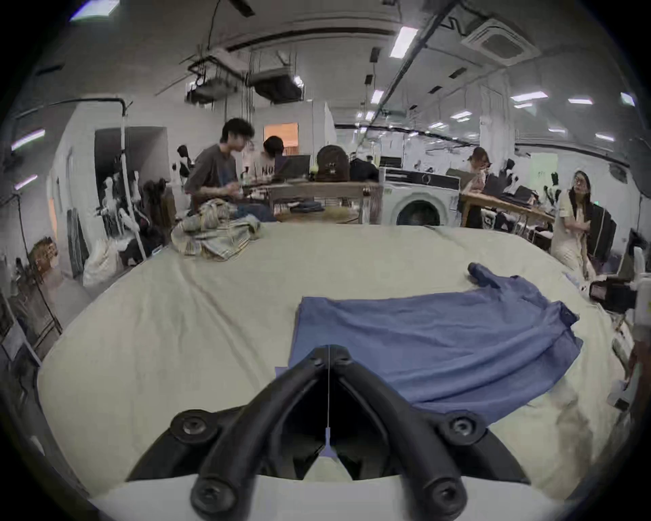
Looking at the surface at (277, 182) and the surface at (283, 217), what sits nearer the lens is the surface at (277, 182).
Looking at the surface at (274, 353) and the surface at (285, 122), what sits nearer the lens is the surface at (274, 353).
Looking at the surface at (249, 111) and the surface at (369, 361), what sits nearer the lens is the surface at (369, 361).
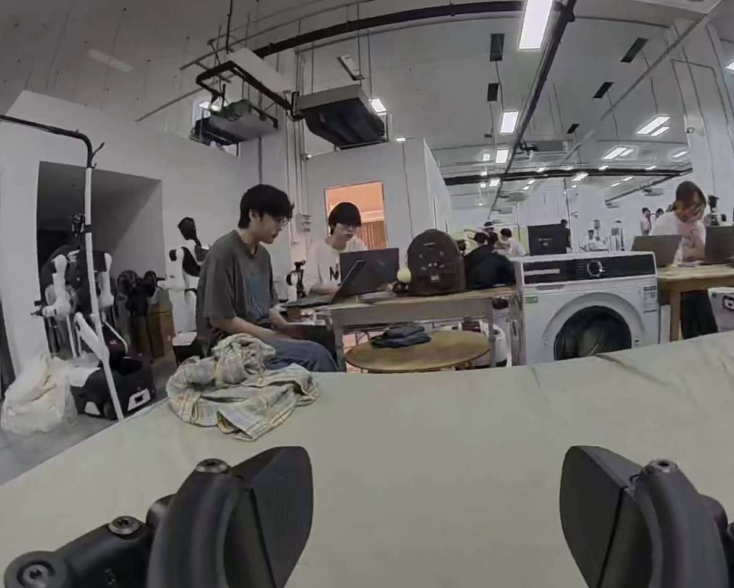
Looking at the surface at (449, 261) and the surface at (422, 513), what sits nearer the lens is the surface at (422, 513).
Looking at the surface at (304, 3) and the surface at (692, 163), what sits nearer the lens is the surface at (304, 3).
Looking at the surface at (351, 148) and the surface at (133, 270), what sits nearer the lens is the surface at (133, 270).
